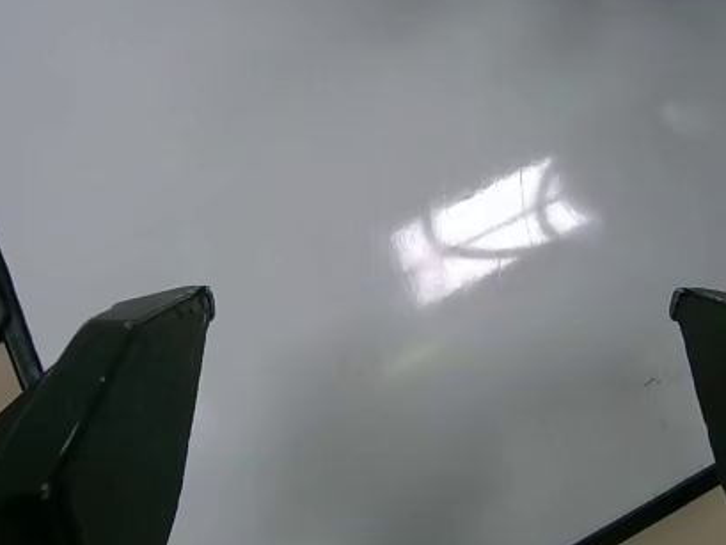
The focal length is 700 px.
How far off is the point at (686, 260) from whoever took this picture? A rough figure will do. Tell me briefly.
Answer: The point at (686, 260) lies at roughly 7 in from the camera.
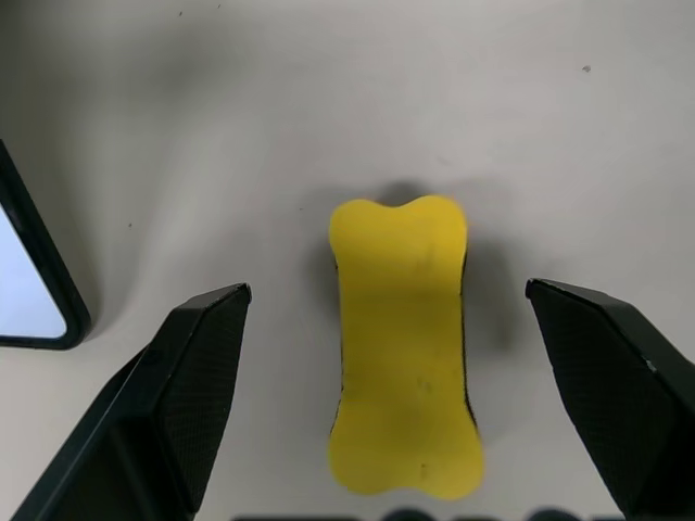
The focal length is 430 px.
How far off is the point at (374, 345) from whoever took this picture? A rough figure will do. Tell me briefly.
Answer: The point at (374, 345) lies at roughly 4 in from the camera.
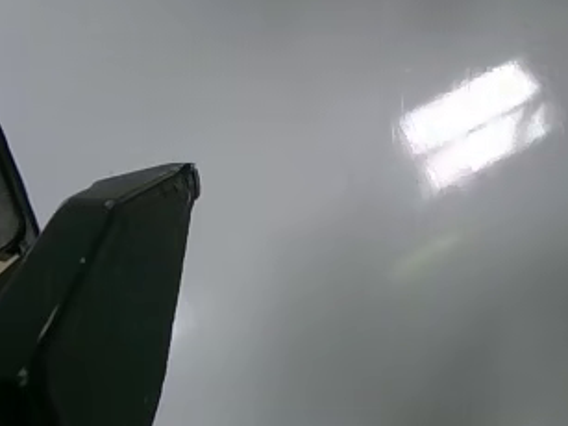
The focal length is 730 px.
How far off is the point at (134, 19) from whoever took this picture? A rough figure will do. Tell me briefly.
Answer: The point at (134, 19) lies at roughly 7 in from the camera.
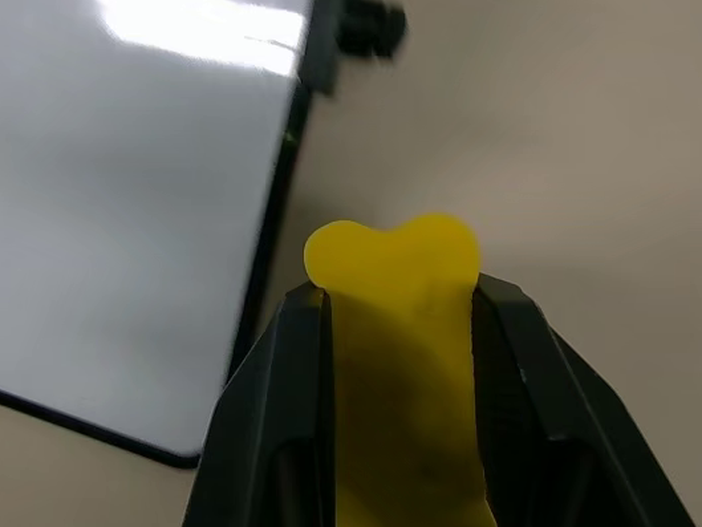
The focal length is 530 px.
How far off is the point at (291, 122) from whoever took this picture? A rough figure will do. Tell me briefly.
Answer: The point at (291, 122) lies at roughly 5 in from the camera.
